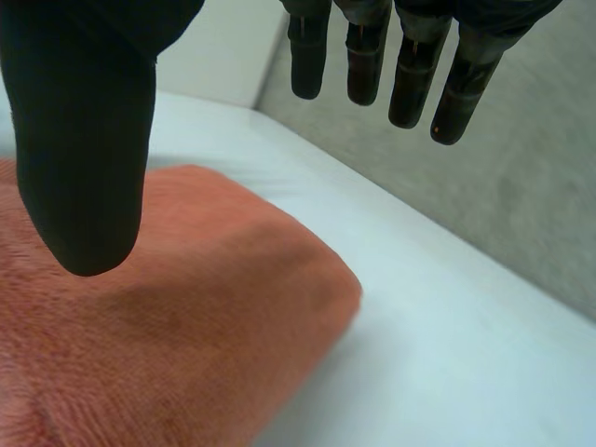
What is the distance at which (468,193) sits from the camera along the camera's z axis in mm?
620

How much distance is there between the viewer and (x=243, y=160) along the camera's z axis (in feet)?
1.74

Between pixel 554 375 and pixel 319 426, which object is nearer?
pixel 319 426

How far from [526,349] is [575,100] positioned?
379mm

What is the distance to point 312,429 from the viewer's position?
18.7 cm

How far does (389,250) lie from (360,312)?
17.1 centimetres

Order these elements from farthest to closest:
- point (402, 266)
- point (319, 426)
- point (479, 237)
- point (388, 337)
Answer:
point (479, 237)
point (402, 266)
point (388, 337)
point (319, 426)

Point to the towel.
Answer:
(169, 318)

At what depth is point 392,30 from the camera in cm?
68.3

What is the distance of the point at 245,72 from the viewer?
0.84 m

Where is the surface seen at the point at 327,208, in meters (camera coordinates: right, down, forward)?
(0.044, -0.017, 0.494)

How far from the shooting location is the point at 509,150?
576mm

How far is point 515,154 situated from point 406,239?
0.24 m

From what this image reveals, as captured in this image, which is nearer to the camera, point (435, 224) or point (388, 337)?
point (388, 337)

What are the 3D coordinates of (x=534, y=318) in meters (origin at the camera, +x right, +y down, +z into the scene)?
(0.294, 0.120, 0.447)

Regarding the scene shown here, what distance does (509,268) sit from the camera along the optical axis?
587 mm

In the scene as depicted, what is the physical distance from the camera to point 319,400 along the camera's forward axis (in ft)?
0.67

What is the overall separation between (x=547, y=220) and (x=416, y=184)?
0.697ft
